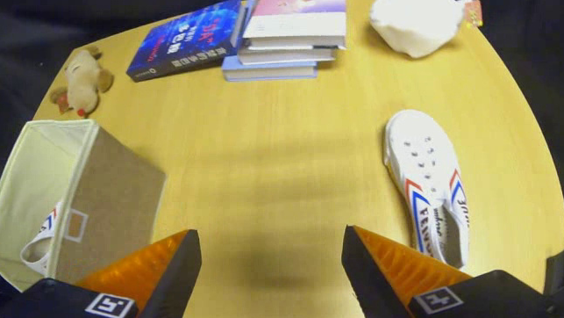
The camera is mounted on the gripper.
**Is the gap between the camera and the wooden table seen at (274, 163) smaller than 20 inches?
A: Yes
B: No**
A

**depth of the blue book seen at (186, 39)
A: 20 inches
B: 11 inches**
A

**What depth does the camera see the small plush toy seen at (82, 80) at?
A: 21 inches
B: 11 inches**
A

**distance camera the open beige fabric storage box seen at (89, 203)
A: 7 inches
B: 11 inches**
B

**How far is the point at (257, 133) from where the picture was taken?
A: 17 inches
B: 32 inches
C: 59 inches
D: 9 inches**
A

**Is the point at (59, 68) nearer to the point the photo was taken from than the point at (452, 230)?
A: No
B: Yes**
A

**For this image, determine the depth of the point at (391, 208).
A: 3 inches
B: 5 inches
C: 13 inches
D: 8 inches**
C

